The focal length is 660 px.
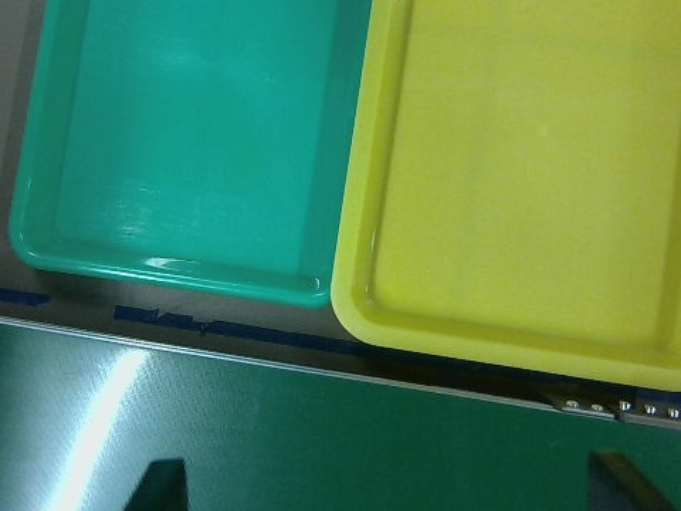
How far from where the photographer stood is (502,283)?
0.463 meters

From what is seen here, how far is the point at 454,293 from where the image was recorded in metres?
0.466

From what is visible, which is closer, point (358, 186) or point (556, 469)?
point (556, 469)

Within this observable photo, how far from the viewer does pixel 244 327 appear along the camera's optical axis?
1.574ft

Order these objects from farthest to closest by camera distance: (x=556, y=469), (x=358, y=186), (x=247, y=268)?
1. (x=247, y=268)
2. (x=358, y=186)
3. (x=556, y=469)

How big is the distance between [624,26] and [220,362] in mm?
360

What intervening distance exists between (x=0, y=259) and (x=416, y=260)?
0.312 m

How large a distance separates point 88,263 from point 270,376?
162 mm

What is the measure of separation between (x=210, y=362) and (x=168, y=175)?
15.4 centimetres

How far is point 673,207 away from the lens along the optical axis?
0.454 meters

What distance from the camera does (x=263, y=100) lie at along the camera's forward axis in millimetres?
481

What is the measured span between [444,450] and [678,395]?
0.177m

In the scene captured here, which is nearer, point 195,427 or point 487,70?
point 195,427

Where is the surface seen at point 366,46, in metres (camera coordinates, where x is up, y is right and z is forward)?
(0.144, 0.018, 0.449)

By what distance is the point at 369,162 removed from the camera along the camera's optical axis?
0.447 m

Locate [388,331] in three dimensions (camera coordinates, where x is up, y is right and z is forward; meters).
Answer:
(-0.050, 0.032, 0.441)

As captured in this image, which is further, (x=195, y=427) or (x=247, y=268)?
(x=247, y=268)

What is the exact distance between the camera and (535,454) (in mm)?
394

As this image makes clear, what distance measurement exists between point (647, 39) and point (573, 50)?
51 millimetres

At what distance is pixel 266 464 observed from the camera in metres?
0.407

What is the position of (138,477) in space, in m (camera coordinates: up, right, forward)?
(-0.138, -0.125, 0.413)

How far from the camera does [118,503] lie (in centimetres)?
41.4

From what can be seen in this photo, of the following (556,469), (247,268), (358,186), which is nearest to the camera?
(556,469)
